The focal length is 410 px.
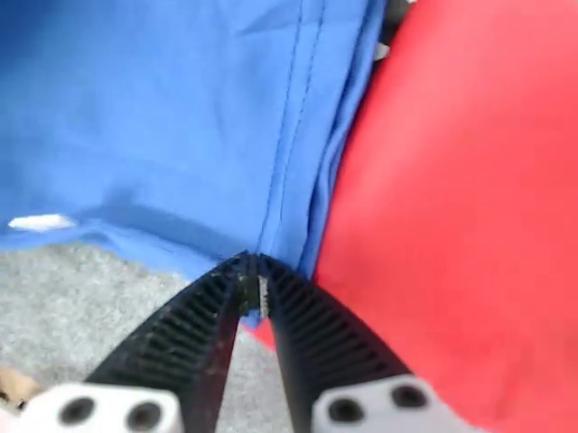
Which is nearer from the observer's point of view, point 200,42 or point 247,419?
point 200,42

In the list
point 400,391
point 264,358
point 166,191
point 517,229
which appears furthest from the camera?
point 264,358

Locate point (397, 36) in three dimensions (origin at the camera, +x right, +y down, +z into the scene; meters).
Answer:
(0.036, -0.055, 0.129)

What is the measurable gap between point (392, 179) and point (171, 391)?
0.10 m

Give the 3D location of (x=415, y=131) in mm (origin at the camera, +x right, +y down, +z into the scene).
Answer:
(42, -26, 132)

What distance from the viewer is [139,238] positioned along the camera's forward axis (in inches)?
6.59

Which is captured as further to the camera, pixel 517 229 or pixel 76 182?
pixel 76 182

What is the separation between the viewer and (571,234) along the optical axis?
135mm

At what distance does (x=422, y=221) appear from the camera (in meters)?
0.14

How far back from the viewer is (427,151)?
0.437ft

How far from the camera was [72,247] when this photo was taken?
0.20 m

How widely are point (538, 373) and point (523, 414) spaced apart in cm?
2.2

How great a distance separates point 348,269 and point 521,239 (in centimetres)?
6.0

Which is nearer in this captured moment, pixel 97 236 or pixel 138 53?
pixel 138 53

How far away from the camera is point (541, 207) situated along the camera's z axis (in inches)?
5.29

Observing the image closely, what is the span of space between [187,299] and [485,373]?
4.97 inches

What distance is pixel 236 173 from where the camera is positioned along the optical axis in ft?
0.51

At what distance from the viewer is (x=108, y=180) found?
0.17 metres

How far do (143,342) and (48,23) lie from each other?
124 mm

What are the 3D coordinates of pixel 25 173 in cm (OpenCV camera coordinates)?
(-10.6, -1.5, 17.0)

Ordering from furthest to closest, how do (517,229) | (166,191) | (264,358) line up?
(264,358) → (166,191) → (517,229)

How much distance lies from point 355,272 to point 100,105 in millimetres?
115

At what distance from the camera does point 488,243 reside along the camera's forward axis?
0.14m
